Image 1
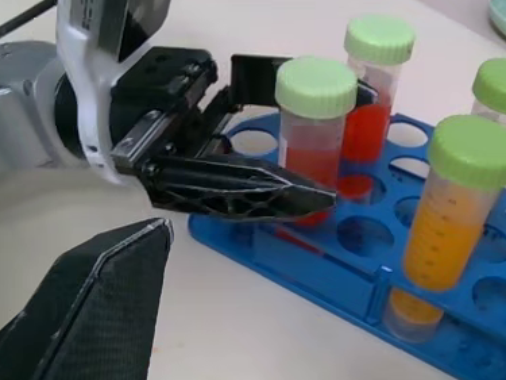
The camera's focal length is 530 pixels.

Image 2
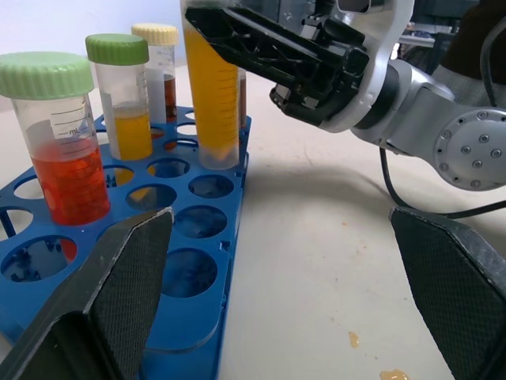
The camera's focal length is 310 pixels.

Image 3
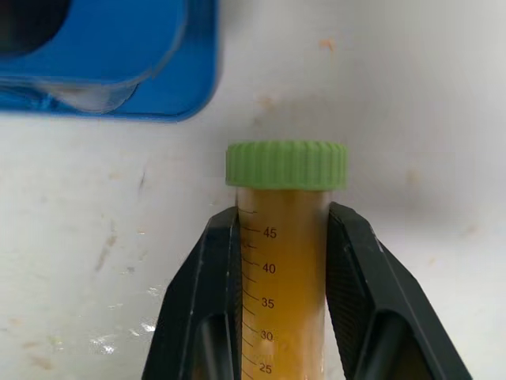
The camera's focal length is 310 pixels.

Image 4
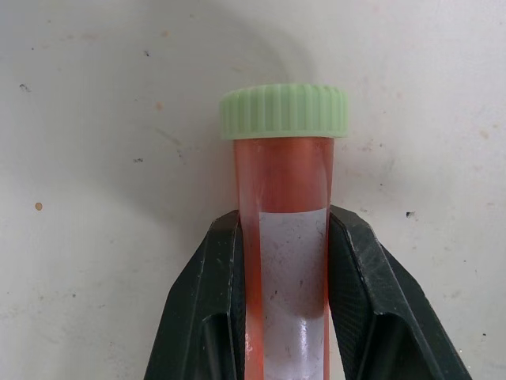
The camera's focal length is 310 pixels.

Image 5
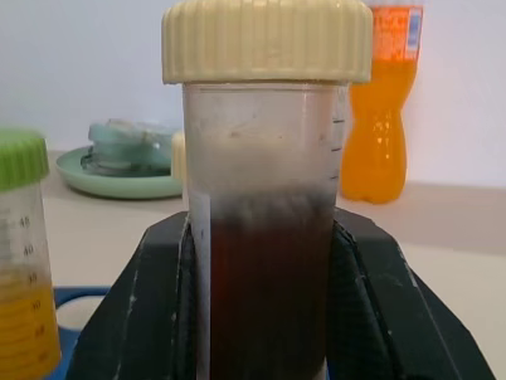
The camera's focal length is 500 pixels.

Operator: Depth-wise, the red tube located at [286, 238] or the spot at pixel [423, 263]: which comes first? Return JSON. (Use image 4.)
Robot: {"answer": "red tube located at [286, 238]"}
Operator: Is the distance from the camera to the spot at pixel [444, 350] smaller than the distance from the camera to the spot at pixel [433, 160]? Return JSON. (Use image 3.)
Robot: {"answer": true}
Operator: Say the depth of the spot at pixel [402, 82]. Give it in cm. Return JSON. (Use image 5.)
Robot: {"answer_cm": 45.4}
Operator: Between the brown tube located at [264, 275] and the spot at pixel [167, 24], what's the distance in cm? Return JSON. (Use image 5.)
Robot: {"answer_cm": 4.0}
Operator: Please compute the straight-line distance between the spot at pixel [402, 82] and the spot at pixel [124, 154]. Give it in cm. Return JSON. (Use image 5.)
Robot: {"answer_cm": 25.9}
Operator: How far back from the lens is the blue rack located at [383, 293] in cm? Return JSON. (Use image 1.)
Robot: {"answer_cm": 24.6}
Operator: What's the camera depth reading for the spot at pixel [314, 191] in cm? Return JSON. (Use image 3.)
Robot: {"answer_cm": 8.2}
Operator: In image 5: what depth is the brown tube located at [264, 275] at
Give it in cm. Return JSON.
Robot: {"answer_cm": 7.6}
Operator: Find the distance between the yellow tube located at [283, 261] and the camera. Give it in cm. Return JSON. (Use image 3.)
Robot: {"answer_cm": 8.2}
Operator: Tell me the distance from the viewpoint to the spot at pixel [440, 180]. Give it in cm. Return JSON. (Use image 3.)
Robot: {"answer_cm": 11.2}
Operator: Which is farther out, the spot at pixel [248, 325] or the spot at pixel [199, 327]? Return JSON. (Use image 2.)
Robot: {"answer": "spot at pixel [248, 325]"}
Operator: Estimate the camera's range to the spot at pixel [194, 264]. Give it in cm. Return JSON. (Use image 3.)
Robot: {"answer_cm": 6.9}
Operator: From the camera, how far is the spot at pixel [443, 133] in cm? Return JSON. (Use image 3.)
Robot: {"answer_cm": 11.1}
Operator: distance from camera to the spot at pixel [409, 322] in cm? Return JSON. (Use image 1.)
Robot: {"answer_cm": 25.1}
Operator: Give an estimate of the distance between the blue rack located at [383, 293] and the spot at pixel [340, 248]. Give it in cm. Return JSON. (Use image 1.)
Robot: {"answer_cm": 2.9}
